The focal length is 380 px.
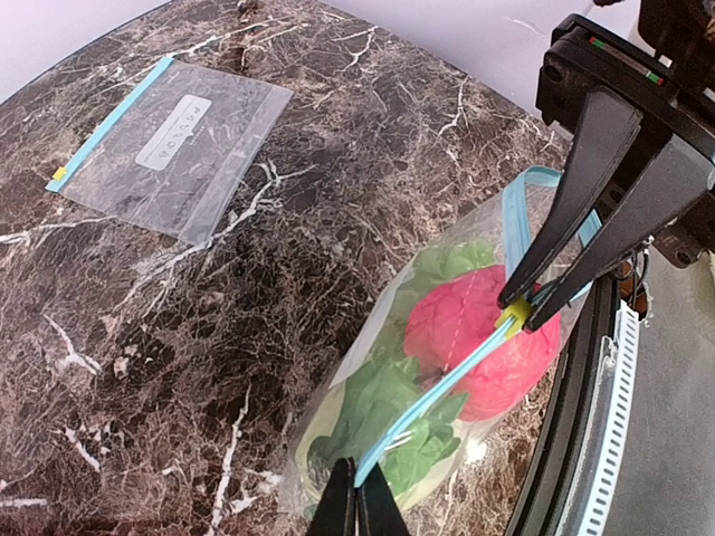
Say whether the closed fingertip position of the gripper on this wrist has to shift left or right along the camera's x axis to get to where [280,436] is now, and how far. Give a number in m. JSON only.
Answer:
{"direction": "left", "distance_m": 0.050}

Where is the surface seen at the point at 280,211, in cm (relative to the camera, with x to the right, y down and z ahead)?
(-5.9, -5.2, 33.6)

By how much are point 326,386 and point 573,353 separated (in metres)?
0.26

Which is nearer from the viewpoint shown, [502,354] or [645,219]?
[645,219]

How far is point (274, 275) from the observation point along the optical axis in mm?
306

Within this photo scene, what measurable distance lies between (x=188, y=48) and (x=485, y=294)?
0.49 m

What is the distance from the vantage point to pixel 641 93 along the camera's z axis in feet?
0.29

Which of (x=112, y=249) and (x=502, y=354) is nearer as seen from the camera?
(x=502, y=354)

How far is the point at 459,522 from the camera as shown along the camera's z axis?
24.8 cm

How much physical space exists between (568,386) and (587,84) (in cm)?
32.0

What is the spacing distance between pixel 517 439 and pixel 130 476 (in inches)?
12.21

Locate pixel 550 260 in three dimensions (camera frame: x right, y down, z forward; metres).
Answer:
(0.064, -0.003, 0.110)

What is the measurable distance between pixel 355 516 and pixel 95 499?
0.783 feet

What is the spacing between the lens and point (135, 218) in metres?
0.30

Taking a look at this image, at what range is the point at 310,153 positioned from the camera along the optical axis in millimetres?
376

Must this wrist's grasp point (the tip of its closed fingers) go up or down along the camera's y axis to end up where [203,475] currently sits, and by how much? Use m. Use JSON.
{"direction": "down", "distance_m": 0.086}

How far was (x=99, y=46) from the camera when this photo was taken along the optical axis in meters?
0.39

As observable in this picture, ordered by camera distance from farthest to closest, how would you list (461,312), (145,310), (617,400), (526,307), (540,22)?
(540,22) > (617,400) > (145,310) > (461,312) > (526,307)

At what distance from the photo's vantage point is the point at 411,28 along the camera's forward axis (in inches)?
22.22

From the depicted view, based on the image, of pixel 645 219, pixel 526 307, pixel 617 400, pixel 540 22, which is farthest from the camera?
pixel 540 22

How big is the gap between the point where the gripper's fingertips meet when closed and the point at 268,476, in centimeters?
17.8

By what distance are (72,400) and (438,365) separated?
25.6 cm

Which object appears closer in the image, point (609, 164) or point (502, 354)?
point (609, 164)

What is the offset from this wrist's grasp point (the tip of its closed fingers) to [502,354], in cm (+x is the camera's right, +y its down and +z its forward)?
(5.3, -2.4, 3.5)

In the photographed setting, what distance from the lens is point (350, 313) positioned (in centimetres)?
30.8

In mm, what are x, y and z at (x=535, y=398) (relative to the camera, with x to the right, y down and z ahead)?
(174, 119, 313)

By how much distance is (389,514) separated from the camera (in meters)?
0.06
